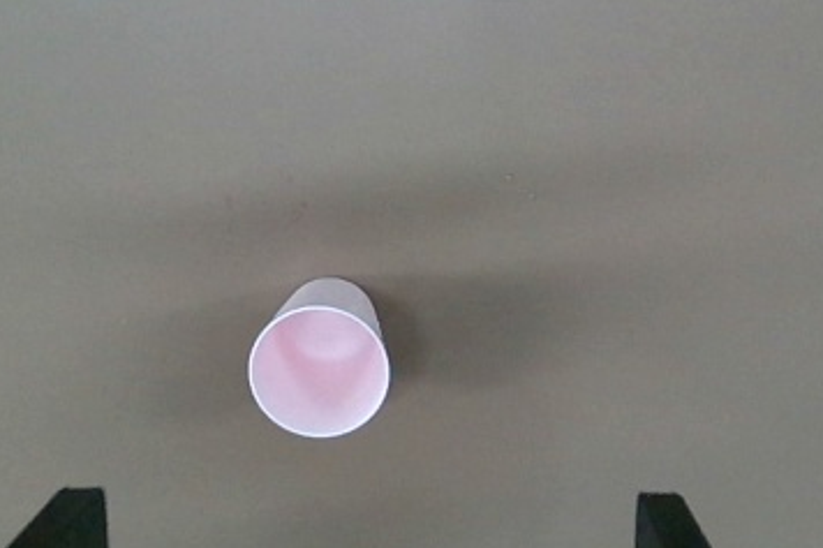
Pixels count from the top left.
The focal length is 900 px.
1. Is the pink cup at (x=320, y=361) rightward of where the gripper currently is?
no
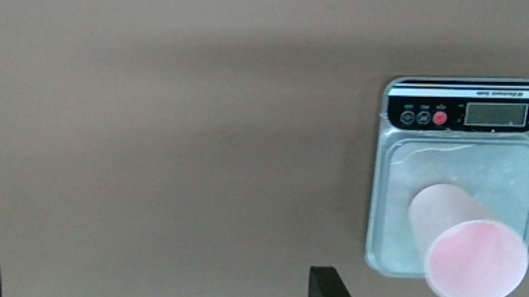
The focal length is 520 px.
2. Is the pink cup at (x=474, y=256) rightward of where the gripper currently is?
yes
